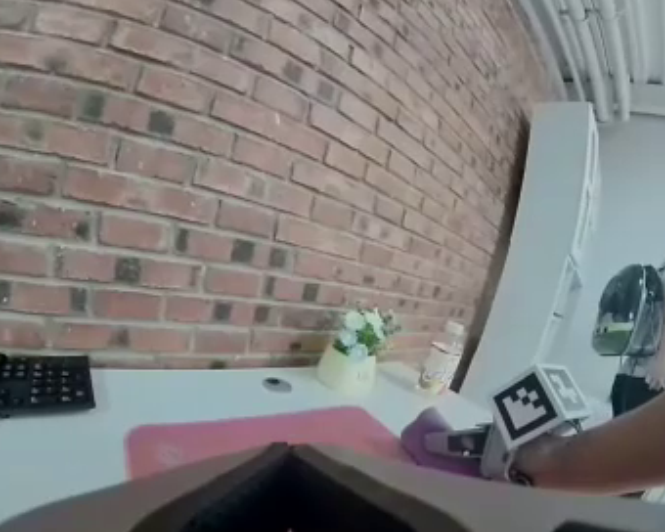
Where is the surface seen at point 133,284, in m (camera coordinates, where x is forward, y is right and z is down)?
(0.403, -0.312, 0.023)

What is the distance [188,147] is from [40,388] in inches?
16.06

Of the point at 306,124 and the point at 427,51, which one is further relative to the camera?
the point at 427,51

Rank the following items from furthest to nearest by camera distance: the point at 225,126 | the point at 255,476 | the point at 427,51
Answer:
the point at 427,51 → the point at 225,126 → the point at 255,476

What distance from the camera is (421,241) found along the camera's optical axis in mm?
884

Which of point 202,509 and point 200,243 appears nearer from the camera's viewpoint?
point 202,509

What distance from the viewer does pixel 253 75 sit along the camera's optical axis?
1.531 ft

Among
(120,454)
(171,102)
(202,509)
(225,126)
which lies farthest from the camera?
(225,126)

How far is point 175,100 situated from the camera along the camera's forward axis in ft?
1.294

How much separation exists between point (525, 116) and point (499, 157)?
0.419 metres

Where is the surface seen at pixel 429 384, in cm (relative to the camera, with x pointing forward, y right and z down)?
(64.2, 22.9, 26.7)

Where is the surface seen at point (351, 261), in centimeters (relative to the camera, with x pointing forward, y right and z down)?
(70.8, 4.4, -1.2)

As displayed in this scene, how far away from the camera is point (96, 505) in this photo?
0.148ft

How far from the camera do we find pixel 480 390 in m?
1.185

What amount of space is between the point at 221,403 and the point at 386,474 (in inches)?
15.76

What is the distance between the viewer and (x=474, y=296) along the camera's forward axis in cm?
124.5

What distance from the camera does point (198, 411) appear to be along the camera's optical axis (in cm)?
36.0

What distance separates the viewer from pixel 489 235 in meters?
1.220

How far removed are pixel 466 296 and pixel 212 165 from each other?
1.087 metres

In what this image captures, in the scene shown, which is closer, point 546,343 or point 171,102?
point 171,102

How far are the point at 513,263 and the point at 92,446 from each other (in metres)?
1.439

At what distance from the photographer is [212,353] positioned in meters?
0.515

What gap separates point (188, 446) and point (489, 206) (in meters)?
1.284
